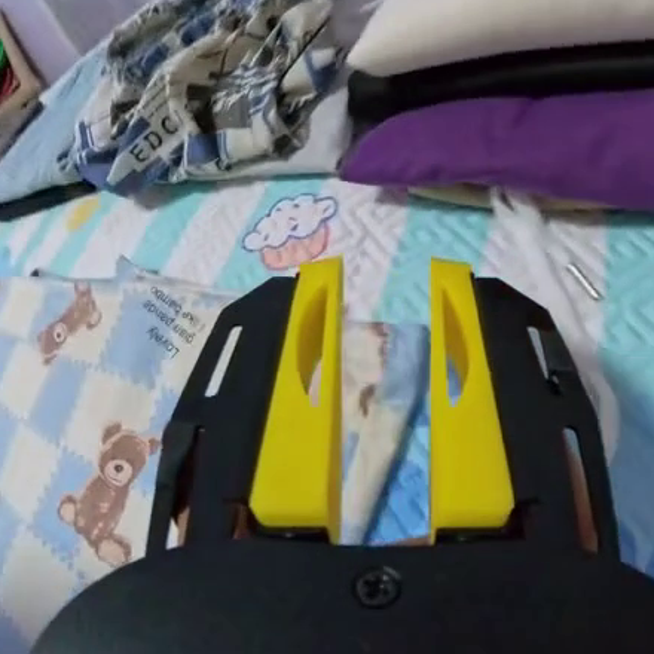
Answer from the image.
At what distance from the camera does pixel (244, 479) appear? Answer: The depth is 2.8 in.
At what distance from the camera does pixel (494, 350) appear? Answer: The depth is 3.4 in.
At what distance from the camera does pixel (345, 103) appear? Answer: The depth is 12.3 in.
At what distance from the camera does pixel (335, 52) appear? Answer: The depth is 11.9 in.
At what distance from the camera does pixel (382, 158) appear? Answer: The depth is 10.1 in.
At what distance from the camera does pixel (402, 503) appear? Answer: The depth is 8.0 in.
